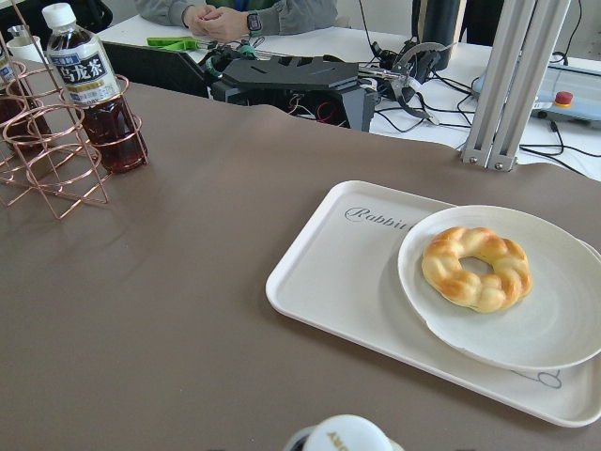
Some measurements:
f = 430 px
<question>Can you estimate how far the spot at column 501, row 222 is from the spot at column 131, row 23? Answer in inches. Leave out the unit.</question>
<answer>53</answer>
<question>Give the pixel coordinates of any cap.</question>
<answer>column 338, row 433</answer>
